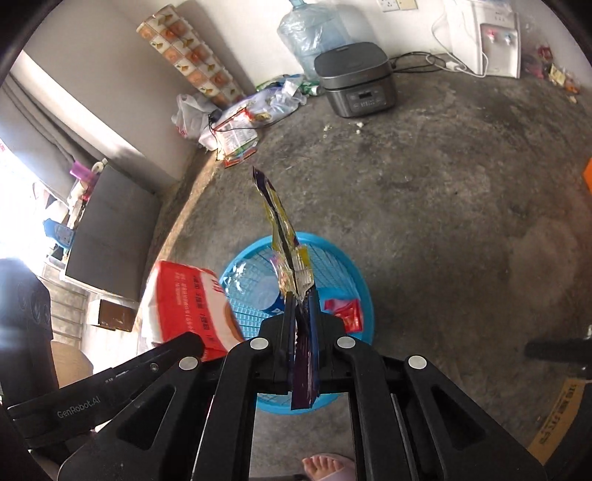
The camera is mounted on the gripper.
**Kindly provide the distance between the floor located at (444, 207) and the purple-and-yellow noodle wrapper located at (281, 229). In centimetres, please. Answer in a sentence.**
A straight line from the floor located at (444, 207) to the purple-and-yellow noodle wrapper located at (281, 229) would be 46.0cm long.

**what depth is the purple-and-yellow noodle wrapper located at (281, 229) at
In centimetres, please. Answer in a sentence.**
The scene depth at the purple-and-yellow noodle wrapper located at (281, 229) is 14.3cm.

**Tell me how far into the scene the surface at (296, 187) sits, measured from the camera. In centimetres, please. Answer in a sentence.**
Seen from the camera, the surface at (296, 187) lies at a depth of 65.4cm.

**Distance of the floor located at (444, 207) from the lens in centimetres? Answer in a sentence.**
The floor located at (444, 207) is at a depth of 44.6cm.

